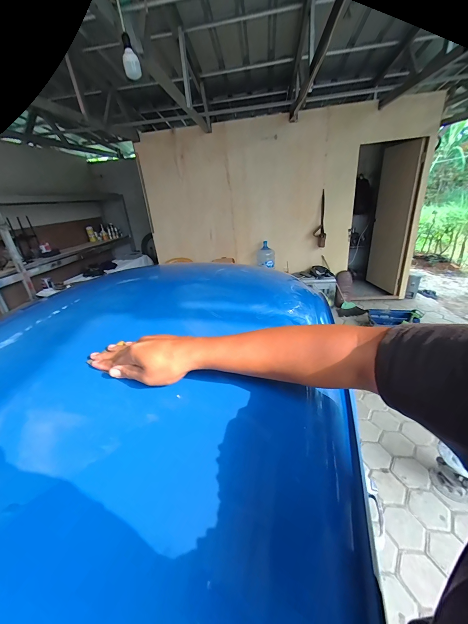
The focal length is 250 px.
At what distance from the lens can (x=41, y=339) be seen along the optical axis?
1.820ft

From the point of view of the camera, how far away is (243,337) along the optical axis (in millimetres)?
406

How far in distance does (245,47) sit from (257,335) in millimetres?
2651

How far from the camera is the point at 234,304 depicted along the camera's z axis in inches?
26.49

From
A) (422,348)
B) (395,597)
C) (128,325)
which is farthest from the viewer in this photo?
(395,597)

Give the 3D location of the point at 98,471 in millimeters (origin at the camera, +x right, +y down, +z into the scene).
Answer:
(-169, 200, 316)

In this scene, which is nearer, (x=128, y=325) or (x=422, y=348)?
(x=422, y=348)

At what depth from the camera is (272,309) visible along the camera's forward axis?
2.215 feet

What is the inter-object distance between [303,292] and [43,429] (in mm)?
757

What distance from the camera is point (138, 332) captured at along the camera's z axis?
0.56 metres

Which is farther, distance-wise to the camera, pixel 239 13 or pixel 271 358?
pixel 239 13

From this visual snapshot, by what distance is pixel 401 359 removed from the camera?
0.950ft

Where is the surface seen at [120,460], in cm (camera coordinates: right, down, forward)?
(-14.7, 19.3, 32.9)

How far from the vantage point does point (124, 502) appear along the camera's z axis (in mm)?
291

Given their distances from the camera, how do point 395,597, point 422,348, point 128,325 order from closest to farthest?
point 422,348
point 128,325
point 395,597

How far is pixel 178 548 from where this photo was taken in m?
0.26

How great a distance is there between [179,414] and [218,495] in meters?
0.12

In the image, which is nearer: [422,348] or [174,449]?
[422,348]

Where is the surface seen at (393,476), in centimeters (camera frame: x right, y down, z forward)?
(95.9, 99.0, 152.1)

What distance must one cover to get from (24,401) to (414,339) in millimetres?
574

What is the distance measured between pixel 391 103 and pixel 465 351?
2598 millimetres

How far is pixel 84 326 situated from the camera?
58.9 centimetres

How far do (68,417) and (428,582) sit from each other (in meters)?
1.69
